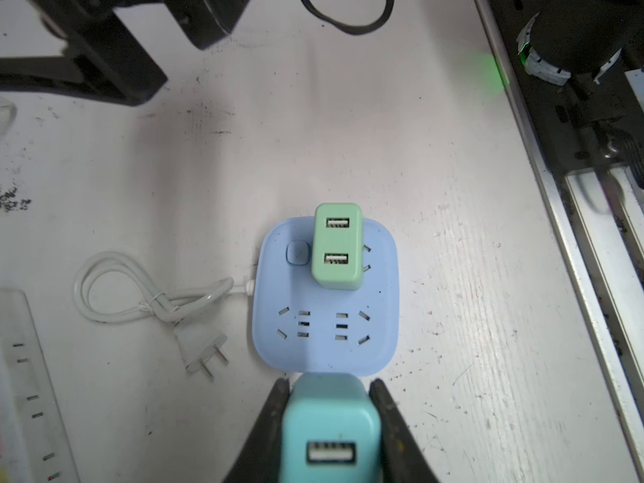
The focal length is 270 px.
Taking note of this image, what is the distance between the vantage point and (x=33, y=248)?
0.860 feet

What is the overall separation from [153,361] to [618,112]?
396mm

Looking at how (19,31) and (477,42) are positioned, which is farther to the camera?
(19,31)

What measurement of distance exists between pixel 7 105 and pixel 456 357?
515 millimetres

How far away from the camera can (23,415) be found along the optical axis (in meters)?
0.201

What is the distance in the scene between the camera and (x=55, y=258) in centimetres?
25.6

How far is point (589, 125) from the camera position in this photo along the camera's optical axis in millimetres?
197

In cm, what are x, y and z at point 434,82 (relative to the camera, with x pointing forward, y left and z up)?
(23.9, -10.2, 13.4)

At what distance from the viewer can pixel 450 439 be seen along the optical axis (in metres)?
0.178

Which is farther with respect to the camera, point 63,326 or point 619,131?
point 63,326

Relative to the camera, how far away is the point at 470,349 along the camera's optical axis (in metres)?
0.188

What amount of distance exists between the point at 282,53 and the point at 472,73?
182mm

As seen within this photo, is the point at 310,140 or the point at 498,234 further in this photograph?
the point at 310,140

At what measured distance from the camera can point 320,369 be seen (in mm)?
172

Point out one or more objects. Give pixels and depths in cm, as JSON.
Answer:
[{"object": "teal plug", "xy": [329, 431], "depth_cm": 6.7}, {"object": "light green plug", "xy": [337, 246], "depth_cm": 14.1}, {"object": "light blue square power strip", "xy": [379, 301], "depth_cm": 17.6}]

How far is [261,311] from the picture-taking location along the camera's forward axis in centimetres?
18.6

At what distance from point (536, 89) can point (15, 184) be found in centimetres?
49.5

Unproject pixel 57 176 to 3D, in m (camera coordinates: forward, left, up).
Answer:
(0.278, 0.266, 0.061)
